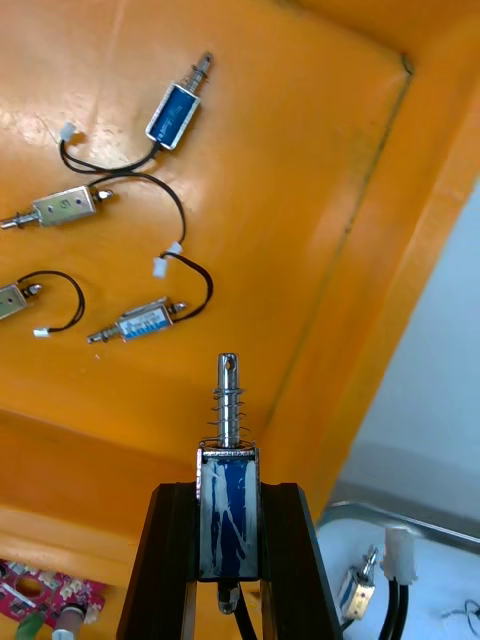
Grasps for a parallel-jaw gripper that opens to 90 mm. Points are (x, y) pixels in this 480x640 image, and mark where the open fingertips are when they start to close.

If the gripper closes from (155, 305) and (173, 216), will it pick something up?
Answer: No

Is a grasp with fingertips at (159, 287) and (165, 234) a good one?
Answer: Yes

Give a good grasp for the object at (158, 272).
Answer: [[140, 245], [188, 274]]

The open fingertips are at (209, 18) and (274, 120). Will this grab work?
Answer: No

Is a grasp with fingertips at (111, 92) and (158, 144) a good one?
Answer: No

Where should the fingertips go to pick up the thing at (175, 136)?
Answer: [[144, 94], [209, 134]]

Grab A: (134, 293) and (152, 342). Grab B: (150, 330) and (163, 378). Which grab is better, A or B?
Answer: A

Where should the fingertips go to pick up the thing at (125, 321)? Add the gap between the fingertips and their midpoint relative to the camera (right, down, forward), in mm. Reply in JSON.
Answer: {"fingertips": [[119, 281], [176, 349]], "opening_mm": 51, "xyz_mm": [-47, 3, 227]}

